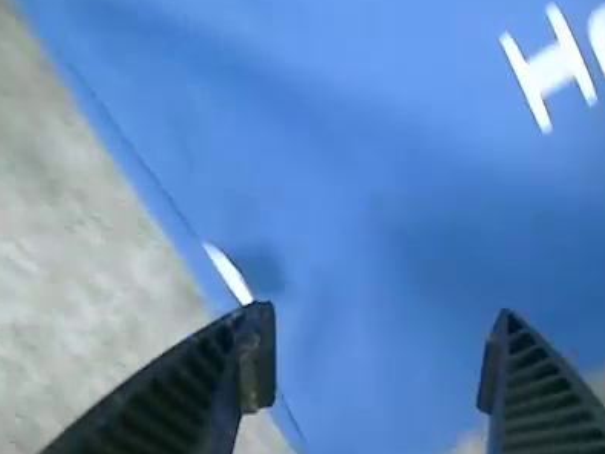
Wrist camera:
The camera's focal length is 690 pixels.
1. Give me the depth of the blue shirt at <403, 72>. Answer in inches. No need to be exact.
7 in
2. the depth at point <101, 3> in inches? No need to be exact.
7 in
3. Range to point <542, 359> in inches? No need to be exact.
5 in
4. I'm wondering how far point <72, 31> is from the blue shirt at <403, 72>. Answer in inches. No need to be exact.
3 in
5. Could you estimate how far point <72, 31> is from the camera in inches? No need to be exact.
7 in
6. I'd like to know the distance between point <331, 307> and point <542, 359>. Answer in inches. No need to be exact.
4 in
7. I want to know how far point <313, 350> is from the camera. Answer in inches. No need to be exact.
8 in
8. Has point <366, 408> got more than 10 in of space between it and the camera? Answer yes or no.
no
